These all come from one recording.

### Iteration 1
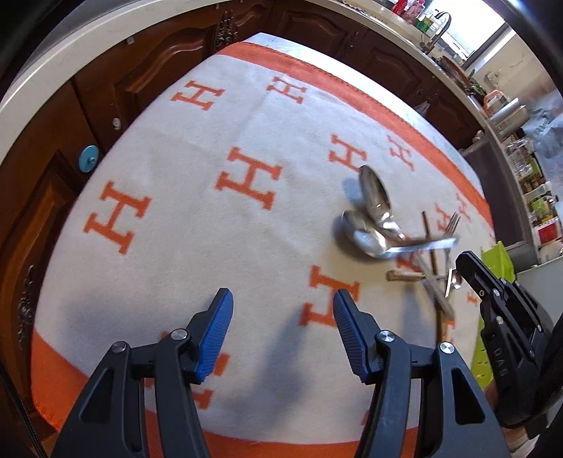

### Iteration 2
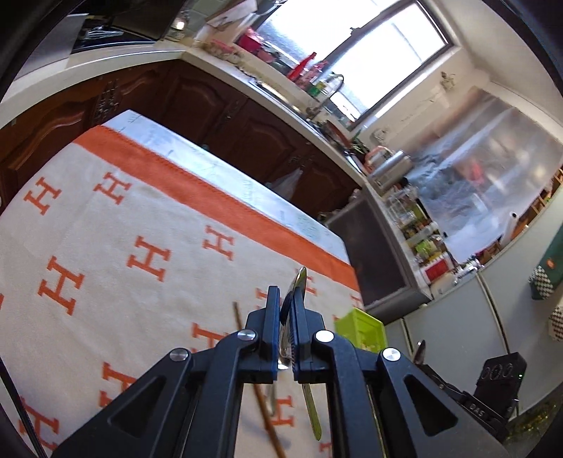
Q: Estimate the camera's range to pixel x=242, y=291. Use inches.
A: 11.0
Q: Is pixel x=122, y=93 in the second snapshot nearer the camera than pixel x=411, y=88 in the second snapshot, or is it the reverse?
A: pixel x=122, y=93 in the second snapshot
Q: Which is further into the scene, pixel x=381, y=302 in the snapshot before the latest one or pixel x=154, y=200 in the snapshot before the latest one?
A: pixel x=381, y=302 in the snapshot before the latest one
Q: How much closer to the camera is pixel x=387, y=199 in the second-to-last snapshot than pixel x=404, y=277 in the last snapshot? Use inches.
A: 21.2
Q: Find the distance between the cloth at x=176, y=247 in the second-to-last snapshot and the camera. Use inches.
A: 5.2
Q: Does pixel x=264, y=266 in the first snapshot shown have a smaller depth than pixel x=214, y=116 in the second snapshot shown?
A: Yes
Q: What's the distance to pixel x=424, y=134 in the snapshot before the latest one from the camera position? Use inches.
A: 12.7
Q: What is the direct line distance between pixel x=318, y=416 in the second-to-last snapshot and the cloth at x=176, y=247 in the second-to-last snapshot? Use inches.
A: 6.4
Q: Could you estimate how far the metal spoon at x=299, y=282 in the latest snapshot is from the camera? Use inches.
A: 4.7
